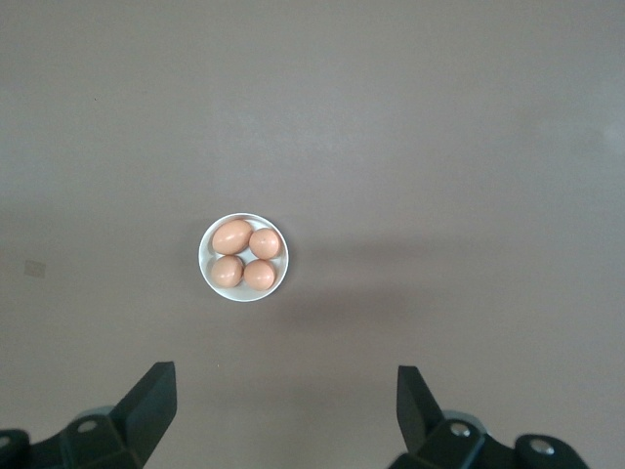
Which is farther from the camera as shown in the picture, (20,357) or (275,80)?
(20,357)

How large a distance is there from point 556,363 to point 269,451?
18.32 inches

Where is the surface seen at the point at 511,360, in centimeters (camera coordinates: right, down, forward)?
(30.0, 18.9, 57.3)

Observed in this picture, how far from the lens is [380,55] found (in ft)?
1.687

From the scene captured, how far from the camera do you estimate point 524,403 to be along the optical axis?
0.581 m

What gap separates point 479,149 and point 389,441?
1.517 feet

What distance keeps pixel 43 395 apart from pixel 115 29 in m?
0.550

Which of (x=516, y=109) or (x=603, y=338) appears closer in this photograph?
(x=516, y=109)

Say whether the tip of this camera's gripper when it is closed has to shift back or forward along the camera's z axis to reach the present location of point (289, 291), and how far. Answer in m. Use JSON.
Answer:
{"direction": "forward", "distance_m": 0.393}

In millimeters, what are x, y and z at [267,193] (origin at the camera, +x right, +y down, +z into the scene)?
(-68, -60, 538)

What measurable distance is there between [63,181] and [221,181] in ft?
0.740

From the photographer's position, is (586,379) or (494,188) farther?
(586,379)

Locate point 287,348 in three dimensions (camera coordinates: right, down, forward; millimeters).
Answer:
(-41, 169, 569)

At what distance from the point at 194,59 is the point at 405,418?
527 millimetres

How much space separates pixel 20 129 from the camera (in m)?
0.525

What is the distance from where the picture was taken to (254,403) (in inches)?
22.86

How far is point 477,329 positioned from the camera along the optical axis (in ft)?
1.859

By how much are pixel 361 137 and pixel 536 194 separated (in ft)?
0.873

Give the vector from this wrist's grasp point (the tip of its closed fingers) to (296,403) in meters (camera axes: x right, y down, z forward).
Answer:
(-0.018, 0.198, 0.417)

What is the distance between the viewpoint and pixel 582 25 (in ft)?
1.673

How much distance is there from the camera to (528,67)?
0.517 metres

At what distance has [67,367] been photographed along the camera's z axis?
57.1 centimetres

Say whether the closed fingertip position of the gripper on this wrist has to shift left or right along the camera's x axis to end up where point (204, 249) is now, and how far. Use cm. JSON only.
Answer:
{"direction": "left", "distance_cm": 13.9}

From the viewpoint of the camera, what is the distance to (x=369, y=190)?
53.9cm

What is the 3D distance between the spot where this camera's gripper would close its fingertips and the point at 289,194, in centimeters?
39.4
